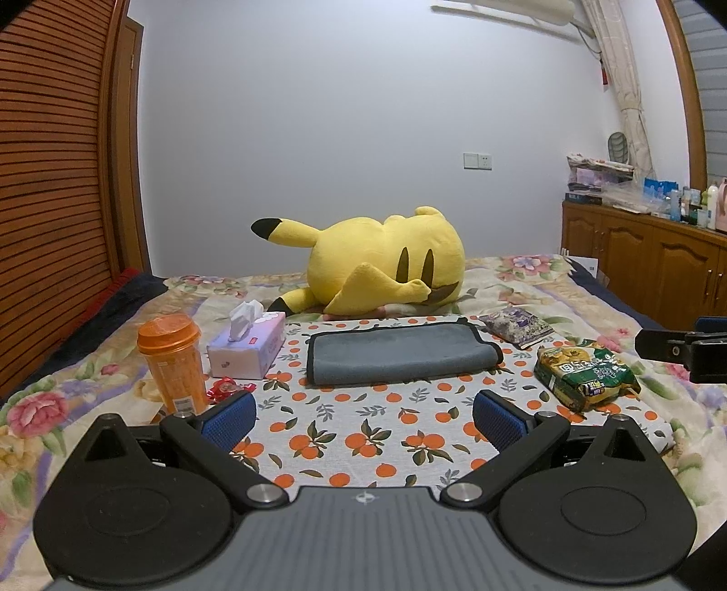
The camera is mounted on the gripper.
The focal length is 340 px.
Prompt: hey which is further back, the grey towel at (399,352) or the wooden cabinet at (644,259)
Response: wooden cabinet

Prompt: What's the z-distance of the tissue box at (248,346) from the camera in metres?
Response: 0.49

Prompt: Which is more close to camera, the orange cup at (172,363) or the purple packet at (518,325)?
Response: orange cup

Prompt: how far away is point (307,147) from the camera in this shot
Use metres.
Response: 1.64

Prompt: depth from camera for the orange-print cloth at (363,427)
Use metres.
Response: 0.39

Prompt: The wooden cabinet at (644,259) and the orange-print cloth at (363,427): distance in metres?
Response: 1.52

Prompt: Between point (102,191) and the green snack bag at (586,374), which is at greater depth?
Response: point (102,191)

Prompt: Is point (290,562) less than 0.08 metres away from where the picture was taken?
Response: Yes

